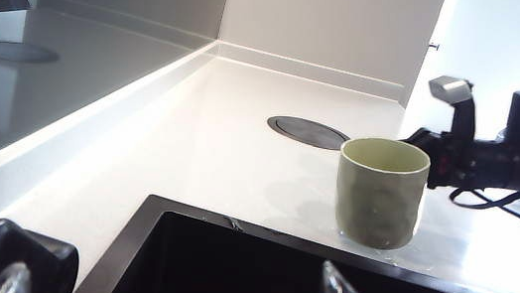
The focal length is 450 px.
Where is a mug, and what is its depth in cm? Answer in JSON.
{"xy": [381, 193], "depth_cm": 44.9}
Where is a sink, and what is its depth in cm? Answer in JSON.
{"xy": [217, 280], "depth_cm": 46.5}
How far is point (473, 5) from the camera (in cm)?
267.5
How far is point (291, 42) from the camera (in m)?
1.354
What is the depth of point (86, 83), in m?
0.578
